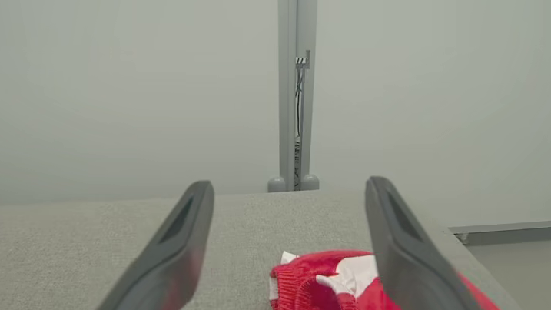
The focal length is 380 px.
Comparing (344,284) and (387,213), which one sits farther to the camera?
(344,284)

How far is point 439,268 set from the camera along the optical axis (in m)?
0.074

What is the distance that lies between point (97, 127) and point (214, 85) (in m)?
0.234

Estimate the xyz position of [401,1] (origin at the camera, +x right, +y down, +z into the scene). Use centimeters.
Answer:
(23.3, -28.2, 67.7)

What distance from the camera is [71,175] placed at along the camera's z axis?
29.96 inches

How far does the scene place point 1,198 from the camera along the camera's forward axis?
76.4 centimetres

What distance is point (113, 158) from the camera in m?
0.755

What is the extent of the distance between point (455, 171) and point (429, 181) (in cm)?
5.9

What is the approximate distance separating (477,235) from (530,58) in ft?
1.355

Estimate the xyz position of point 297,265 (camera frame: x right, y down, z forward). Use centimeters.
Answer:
(1.7, 8.2, 29.0)

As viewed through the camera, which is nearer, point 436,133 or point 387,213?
point 387,213

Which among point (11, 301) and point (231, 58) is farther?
point (231, 58)

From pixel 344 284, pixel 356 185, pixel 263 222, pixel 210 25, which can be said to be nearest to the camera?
pixel 344 284

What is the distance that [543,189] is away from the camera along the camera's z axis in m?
0.867

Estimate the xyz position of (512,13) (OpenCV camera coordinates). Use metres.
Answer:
(0.453, -0.269, 0.695)

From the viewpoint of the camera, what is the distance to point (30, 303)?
318mm

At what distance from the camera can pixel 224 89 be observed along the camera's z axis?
0.718 metres

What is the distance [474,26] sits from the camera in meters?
0.702

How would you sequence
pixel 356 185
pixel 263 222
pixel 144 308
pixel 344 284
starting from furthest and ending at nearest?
pixel 356 185
pixel 263 222
pixel 344 284
pixel 144 308

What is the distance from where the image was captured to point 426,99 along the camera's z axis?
76.3 cm

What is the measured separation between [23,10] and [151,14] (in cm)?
20.8

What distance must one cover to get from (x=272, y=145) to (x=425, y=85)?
329 mm

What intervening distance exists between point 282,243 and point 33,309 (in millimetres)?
218
